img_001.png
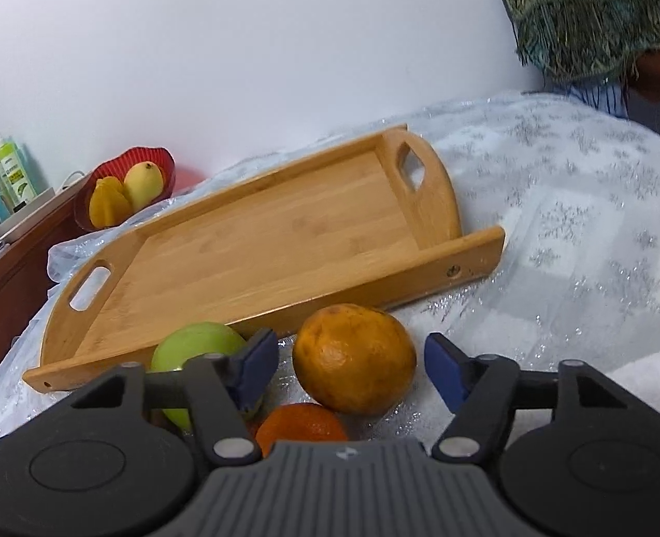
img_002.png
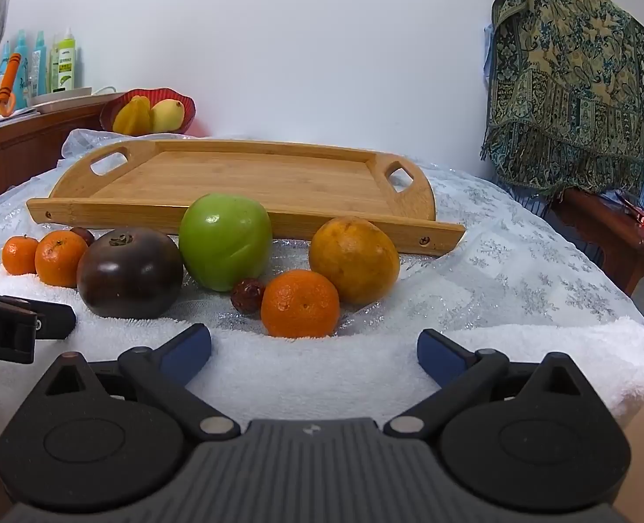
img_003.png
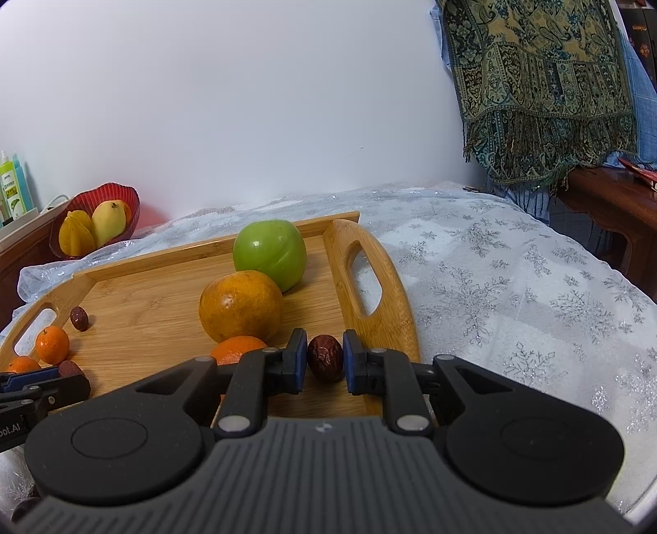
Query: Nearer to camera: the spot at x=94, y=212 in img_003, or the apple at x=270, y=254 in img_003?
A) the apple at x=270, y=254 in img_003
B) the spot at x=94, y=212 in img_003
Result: A
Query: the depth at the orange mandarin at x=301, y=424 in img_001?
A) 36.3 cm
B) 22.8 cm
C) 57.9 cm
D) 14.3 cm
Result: D
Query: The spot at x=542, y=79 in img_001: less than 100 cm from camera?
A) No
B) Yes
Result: B
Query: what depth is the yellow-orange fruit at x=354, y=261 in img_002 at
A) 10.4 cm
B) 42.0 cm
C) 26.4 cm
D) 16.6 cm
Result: D
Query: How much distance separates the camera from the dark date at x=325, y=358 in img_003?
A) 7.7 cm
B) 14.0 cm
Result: B
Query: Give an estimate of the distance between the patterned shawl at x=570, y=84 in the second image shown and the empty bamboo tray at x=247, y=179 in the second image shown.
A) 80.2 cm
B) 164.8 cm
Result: A
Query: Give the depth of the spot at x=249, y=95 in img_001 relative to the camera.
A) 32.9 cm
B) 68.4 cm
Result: B
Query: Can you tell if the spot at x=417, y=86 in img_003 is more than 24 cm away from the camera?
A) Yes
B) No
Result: A
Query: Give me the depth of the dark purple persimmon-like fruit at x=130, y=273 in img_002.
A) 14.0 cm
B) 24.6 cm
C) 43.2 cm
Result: A
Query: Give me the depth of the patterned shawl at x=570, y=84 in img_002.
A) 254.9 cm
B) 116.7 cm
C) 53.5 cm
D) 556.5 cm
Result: C
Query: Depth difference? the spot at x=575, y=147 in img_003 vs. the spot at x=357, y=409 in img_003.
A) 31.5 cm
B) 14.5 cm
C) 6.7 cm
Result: A
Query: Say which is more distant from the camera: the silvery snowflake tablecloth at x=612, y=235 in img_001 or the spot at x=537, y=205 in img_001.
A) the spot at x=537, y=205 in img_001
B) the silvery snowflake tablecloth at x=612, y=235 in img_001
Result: A
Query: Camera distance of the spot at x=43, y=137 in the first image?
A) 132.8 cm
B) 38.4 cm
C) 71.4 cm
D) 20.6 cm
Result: C
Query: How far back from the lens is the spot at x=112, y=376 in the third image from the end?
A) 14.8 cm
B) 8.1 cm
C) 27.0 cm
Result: B
